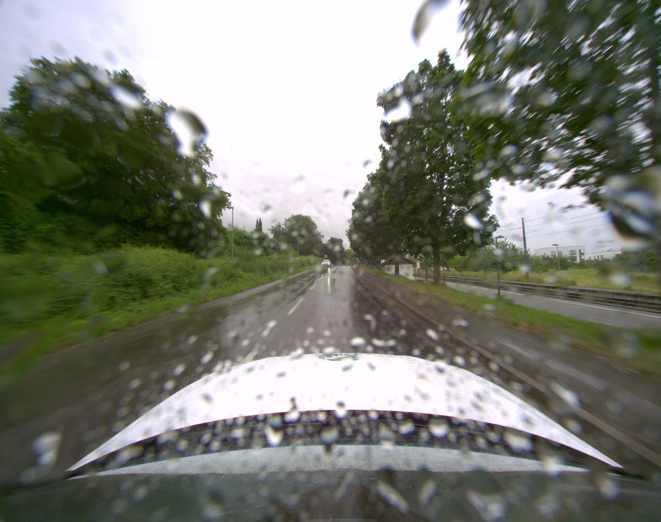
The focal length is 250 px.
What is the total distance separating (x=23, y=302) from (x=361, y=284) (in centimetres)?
1330

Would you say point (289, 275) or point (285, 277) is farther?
point (289, 275)

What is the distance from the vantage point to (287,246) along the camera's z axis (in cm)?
6159

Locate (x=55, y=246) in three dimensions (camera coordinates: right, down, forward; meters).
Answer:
(-14.30, -0.67, 12.63)

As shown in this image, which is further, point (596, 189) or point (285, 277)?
point (285, 277)

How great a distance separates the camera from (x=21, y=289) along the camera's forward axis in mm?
4838

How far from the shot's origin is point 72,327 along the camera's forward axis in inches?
194

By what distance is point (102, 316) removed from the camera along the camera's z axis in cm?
602

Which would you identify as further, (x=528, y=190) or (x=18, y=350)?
(x=528, y=190)

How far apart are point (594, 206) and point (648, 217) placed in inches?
32.7

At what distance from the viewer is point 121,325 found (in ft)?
18.5

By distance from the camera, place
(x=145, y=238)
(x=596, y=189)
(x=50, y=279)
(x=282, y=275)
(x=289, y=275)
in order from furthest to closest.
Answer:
1. (x=289, y=275)
2. (x=282, y=275)
3. (x=145, y=238)
4. (x=50, y=279)
5. (x=596, y=189)

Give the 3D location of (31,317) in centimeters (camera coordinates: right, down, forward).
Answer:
(-587, 112, 478)

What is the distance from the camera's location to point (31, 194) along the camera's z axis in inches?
410

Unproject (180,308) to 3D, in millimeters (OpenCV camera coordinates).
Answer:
(-4812, 1508, 7717)

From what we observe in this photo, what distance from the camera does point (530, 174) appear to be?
4.91 meters

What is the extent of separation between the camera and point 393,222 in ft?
49.1

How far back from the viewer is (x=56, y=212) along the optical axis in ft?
50.5

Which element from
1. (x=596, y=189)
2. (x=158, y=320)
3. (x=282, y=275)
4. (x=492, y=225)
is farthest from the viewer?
(x=282, y=275)

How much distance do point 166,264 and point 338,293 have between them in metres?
7.12

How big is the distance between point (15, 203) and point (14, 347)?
9.92 m

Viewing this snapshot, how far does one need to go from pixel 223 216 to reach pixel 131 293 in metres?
13.7

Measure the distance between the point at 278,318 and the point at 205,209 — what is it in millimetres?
16600
